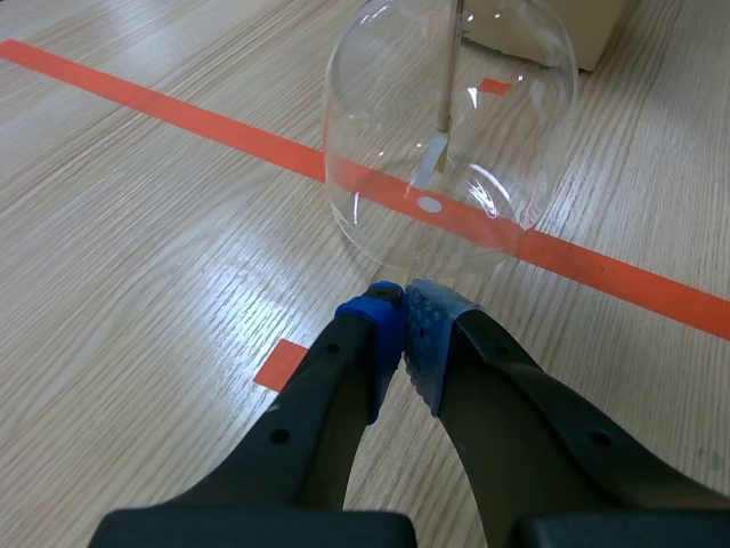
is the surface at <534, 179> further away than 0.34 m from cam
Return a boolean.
False
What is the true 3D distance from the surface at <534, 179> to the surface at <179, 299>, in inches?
7.0 in
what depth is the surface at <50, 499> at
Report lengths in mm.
142 mm
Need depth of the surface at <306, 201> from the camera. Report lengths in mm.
218 mm
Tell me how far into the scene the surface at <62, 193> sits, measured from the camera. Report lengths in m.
0.222 m
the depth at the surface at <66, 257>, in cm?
19.9 cm
